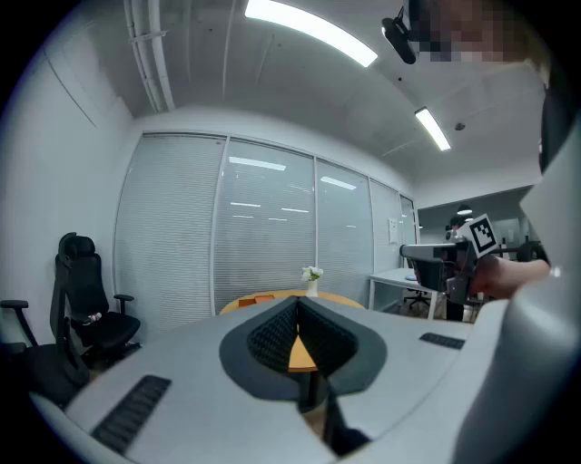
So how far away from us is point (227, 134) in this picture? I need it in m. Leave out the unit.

1.251

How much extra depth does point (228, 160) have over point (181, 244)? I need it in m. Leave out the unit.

0.221

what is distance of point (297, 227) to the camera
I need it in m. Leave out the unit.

1.513

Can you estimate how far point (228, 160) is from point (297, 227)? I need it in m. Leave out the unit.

1.040

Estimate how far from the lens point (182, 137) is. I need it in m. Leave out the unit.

1.083

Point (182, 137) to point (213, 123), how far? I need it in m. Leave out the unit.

0.378

